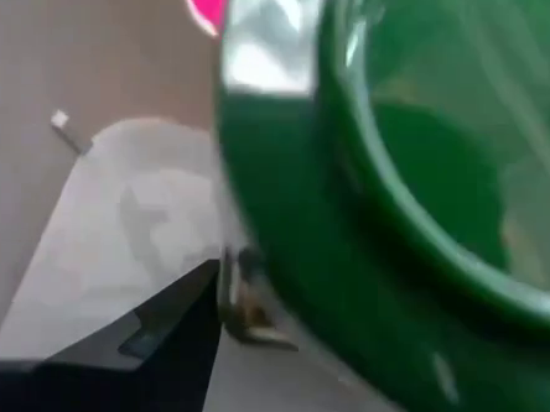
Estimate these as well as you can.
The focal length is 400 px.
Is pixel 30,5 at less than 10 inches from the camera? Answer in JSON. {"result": true}
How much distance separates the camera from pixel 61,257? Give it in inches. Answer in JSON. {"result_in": 4.8}
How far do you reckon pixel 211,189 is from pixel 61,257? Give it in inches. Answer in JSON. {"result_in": 2.0}
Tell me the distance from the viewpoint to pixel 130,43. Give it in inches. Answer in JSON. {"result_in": 5.6}
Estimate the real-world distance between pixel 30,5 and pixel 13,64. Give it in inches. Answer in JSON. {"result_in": 1.0}
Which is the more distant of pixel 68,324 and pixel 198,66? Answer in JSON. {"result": "pixel 198,66"}
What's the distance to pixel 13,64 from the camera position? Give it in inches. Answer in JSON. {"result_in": 5.4}
